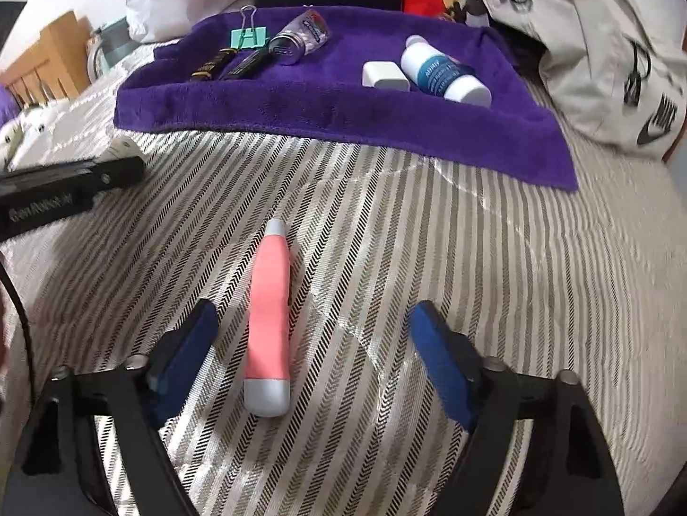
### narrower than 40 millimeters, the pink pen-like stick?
Yes

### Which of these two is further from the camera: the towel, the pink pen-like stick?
towel

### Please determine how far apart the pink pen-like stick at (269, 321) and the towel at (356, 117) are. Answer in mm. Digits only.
123

